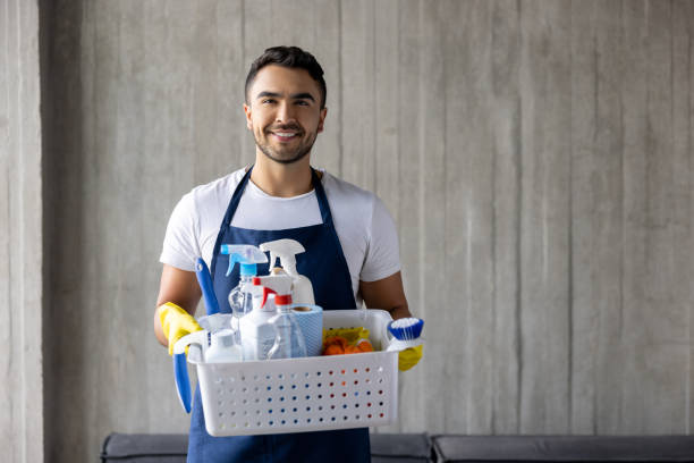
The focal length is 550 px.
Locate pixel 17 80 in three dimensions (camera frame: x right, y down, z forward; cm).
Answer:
(-133, -61, 223)

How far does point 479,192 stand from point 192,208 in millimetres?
1342

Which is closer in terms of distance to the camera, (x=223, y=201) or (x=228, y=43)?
(x=223, y=201)

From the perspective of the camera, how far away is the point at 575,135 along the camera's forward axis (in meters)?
2.32

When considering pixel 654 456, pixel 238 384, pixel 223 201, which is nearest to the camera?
pixel 238 384

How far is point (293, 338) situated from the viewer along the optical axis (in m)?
0.99

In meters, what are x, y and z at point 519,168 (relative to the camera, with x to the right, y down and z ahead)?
(0.73, -0.27, 2.33)

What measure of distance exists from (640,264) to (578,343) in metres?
0.42

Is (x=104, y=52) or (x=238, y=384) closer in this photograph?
(x=238, y=384)

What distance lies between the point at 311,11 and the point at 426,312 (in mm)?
1355

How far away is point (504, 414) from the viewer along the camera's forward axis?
7.75ft

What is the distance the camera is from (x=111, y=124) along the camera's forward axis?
2322 mm

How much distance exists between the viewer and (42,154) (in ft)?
7.34

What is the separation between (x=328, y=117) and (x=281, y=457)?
1.45 meters

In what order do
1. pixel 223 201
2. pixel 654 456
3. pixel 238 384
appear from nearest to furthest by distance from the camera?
pixel 238 384 → pixel 223 201 → pixel 654 456

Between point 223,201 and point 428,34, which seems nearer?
point 223,201

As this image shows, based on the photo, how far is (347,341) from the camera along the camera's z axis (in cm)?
118

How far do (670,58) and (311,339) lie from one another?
214 cm

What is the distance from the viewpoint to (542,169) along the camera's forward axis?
7.66ft

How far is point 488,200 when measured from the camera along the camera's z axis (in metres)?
2.33

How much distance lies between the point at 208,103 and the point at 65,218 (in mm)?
777

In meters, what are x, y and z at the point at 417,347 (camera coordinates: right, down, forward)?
(0.14, 0.23, 1.08)

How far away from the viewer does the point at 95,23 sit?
2318 millimetres
